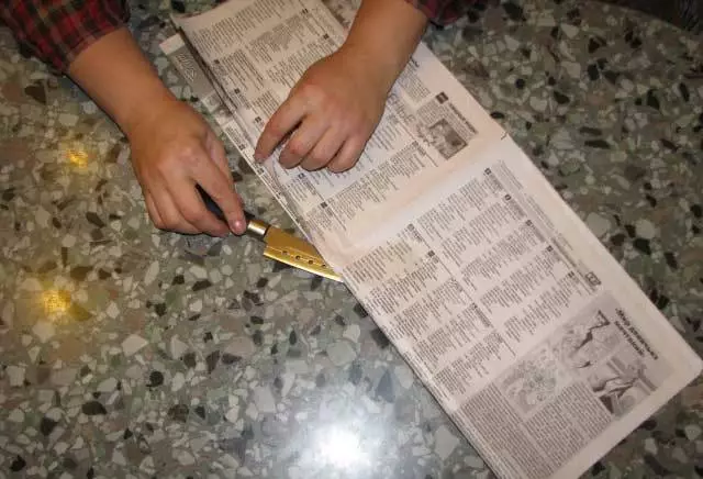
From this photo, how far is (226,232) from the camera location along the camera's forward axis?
59 centimetres

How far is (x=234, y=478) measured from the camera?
536 mm

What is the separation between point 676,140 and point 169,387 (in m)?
0.61

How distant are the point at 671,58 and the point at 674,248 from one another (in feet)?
0.73

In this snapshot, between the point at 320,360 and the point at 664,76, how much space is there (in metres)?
0.51

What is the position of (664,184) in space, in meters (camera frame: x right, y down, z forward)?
(0.35, -0.06, 0.61)

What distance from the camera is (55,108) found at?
62 cm

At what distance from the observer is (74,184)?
0.60 meters

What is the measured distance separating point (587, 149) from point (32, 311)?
622 millimetres

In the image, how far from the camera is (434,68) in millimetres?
642

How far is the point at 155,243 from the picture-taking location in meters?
0.59

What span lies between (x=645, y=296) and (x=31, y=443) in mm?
638

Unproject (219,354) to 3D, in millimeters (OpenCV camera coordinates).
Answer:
(-135, 117, 563)

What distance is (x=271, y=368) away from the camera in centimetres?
56

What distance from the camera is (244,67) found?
64cm

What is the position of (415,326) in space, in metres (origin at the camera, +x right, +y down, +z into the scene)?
(0.07, 0.09, 0.57)

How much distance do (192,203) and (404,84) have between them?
28 centimetres

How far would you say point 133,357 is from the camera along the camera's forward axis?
559 millimetres
